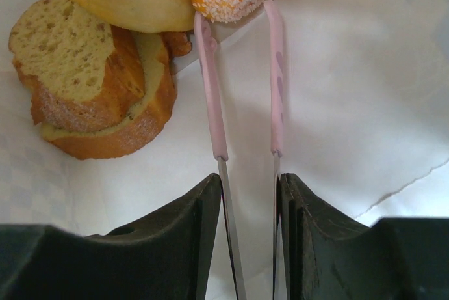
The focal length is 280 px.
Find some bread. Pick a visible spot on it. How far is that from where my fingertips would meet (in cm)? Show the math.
Where the fingertips would meet: pixel (249, 179), depth ≈ 14.9 cm
Bread: pixel (76, 62), depth ≈ 16.9 cm
Forward = object depth - fingertip depth = 16.9 - 14.9 = 2.0 cm
Right of the fingertips ≈ -10.6 cm
Down from the fingertips ≈ -6.8 cm
Total distance = √(forward² + right² + down²) = √(2.0² + (-10.6)² + (-6.8)²) = 12.8 cm
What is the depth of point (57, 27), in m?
0.176
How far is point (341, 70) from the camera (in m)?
0.182
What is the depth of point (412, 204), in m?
0.158
